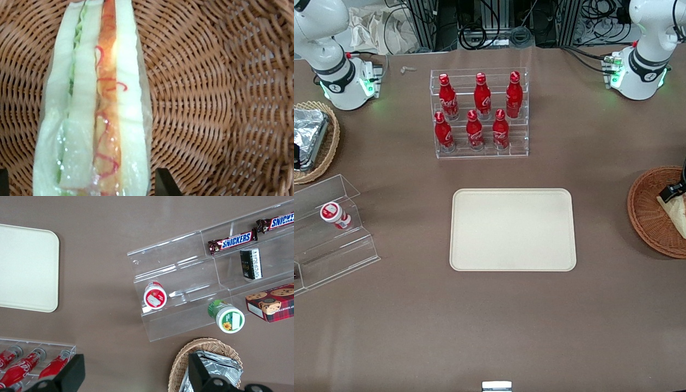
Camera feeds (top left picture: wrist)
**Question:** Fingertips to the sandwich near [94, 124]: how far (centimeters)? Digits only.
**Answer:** 6.0

